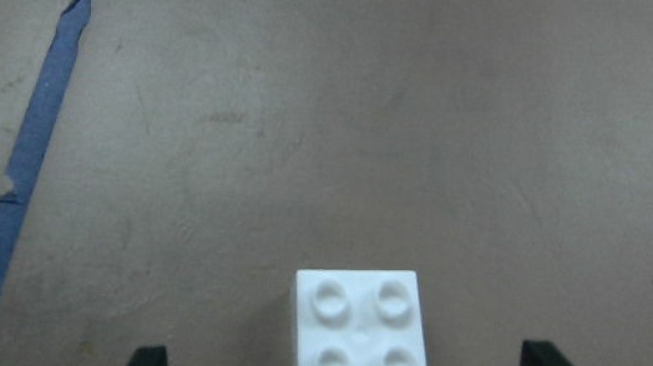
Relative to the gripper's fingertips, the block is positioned 0.4cm to the right, 1.1cm up and 1.8cm back.
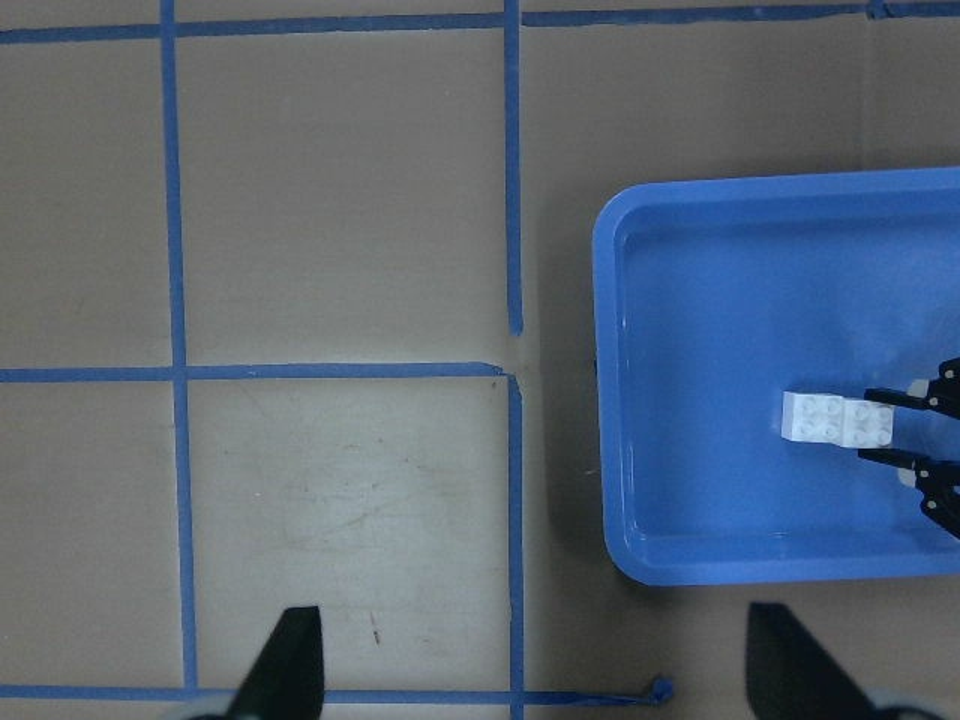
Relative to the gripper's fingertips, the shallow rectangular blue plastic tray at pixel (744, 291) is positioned 16.5cm to the right, 7.0cm up and 33.2cm forward.
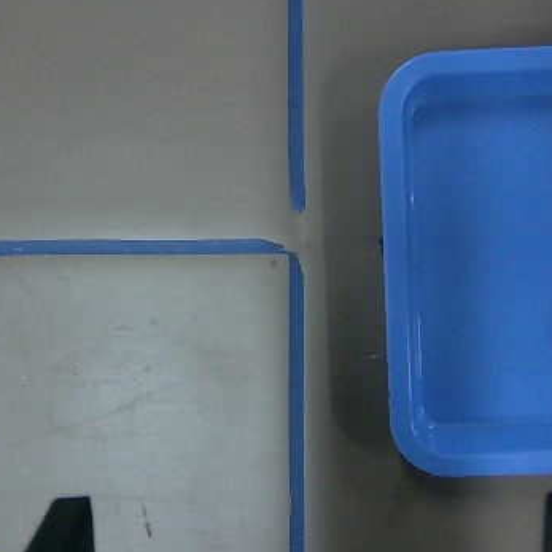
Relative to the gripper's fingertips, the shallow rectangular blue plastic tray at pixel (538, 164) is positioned 16.4cm to the right, 6.9cm up and 33.4cm forward.
